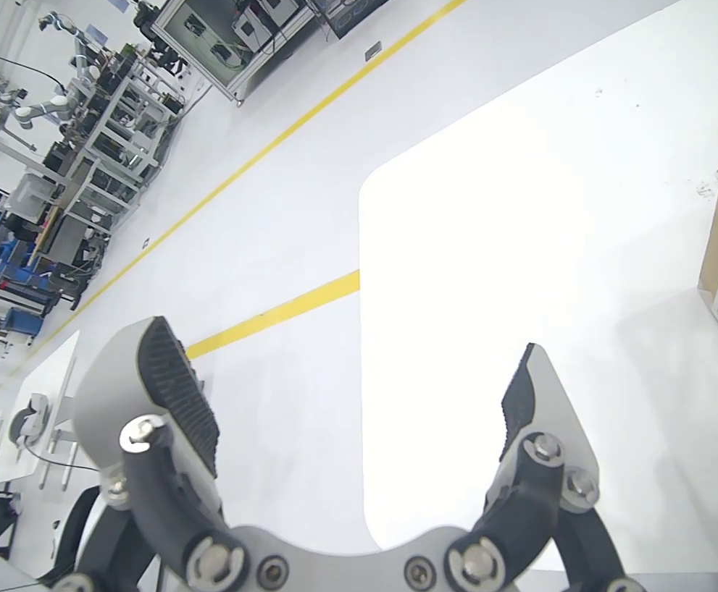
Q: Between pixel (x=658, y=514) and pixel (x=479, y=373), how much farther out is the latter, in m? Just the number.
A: 0.13
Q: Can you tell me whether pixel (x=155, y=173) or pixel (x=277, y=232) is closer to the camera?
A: pixel (x=277, y=232)
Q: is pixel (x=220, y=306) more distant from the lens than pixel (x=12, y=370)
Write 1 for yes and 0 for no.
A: 0
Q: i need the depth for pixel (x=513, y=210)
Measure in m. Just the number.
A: 0.44
